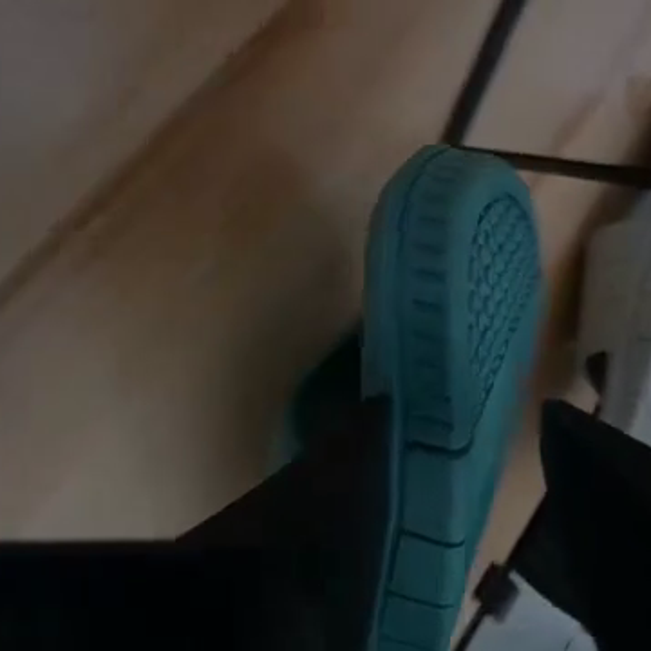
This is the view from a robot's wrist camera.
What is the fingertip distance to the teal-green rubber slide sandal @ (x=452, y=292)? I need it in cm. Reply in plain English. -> The gap from the gripper tips to the teal-green rubber slide sandal @ (x=452, y=292) is around 2.7 cm.
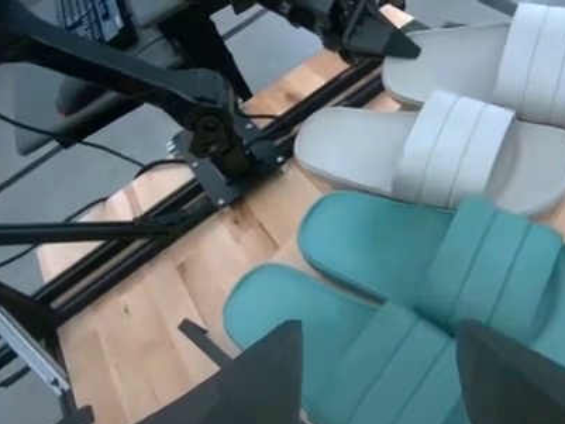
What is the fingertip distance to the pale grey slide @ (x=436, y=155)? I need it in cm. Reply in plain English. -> The gap from the gripper tips to the pale grey slide @ (x=436, y=155) is around 26.2 cm.
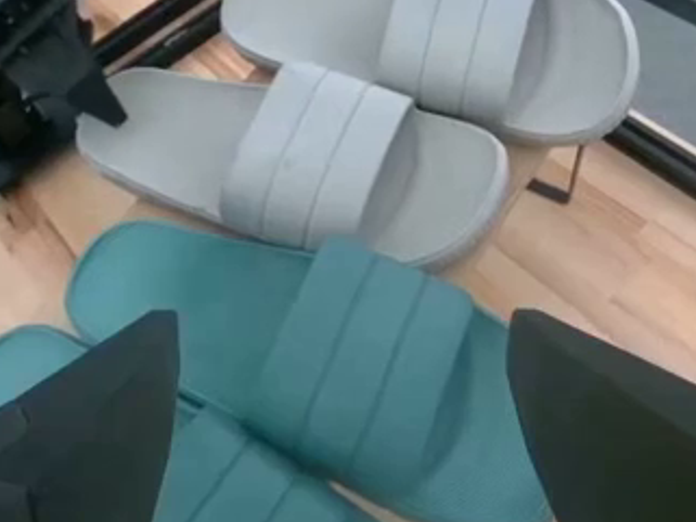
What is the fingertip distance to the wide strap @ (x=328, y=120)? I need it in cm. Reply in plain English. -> The gap from the gripper tips to the wide strap @ (x=328, y=120) is around 25.3 cm.
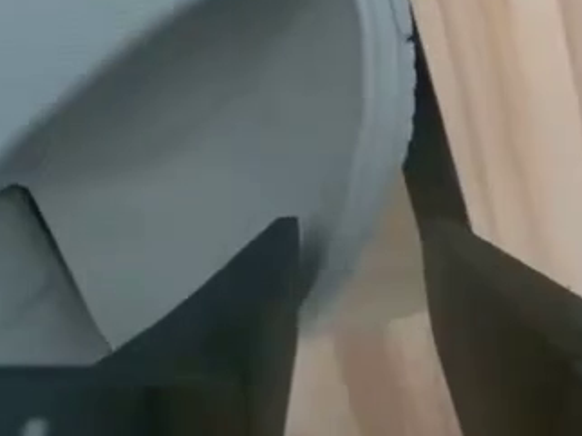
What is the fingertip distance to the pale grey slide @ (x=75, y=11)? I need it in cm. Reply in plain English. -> The gap from the gripper tips to the pale grey slide @ (x=75, y=11) is around 6.4 cm.
